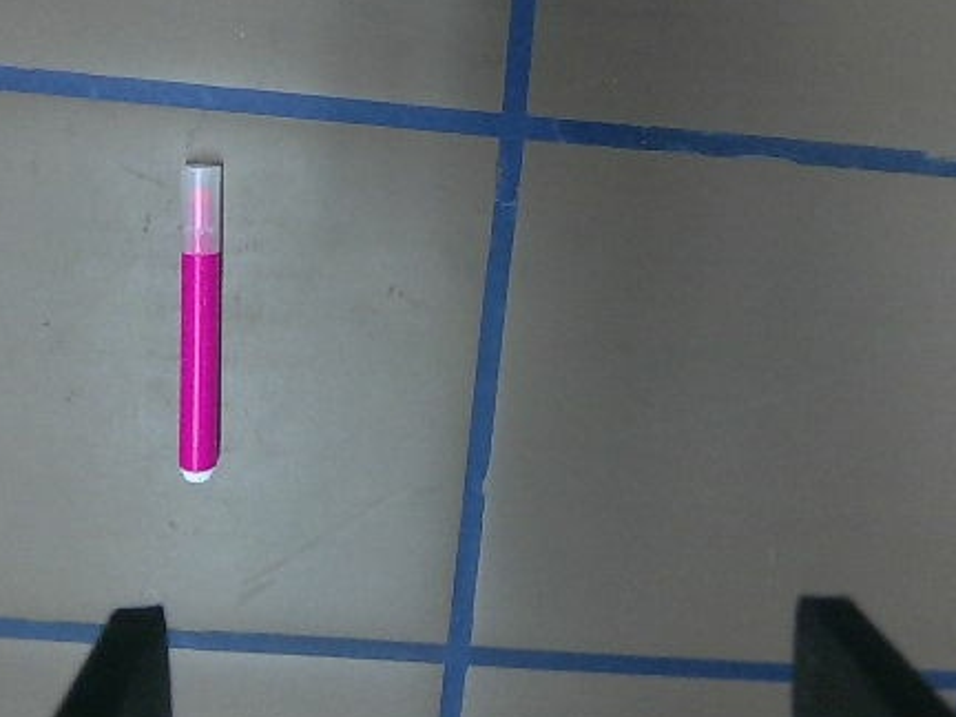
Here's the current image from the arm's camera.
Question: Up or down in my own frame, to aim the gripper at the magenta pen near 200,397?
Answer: down

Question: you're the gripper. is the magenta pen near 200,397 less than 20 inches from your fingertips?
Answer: yep

